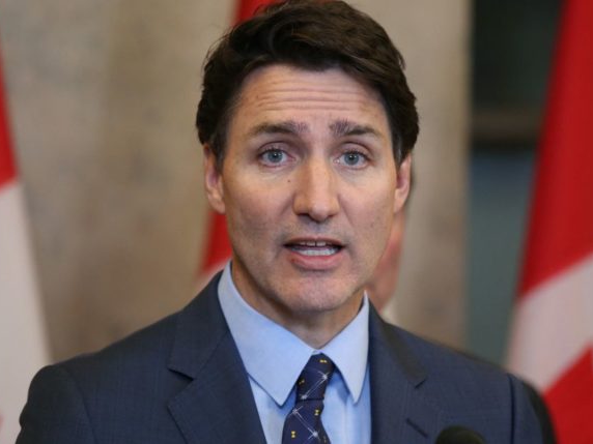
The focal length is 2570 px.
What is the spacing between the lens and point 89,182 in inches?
295

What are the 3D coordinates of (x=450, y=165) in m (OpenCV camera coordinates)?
(0.48, -0.18, 8.00)

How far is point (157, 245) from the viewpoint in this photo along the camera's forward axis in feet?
25.0

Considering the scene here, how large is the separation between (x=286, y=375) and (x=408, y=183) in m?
0.63

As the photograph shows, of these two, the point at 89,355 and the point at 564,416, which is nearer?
the point at 89,355

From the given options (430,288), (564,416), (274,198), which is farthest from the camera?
(430,288)

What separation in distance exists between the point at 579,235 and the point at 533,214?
167mm

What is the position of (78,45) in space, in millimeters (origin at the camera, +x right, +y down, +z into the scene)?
(-633, -514, 7450)

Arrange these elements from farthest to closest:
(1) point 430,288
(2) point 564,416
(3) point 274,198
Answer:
(1) point 430,288 > (2) point 564,416 > (3) point 274,198

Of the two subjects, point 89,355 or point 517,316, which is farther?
point 517,316

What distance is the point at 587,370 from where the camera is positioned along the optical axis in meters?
6.94

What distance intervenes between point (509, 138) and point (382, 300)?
282 cm

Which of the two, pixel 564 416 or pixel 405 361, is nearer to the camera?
pixel 405 361

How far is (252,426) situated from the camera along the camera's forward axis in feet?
12.6

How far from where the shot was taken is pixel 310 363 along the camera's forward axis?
13.2ft

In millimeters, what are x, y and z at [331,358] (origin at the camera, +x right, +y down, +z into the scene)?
(55, 215, 4043)

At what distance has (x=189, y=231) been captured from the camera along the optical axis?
768cm

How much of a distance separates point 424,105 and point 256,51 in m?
3.82

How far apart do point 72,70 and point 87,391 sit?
12.1ft

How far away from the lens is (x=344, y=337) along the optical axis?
410 centimetres

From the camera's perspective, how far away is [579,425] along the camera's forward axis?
6843 mm

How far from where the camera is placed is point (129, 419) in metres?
3.82

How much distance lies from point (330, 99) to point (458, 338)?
446 centimetres
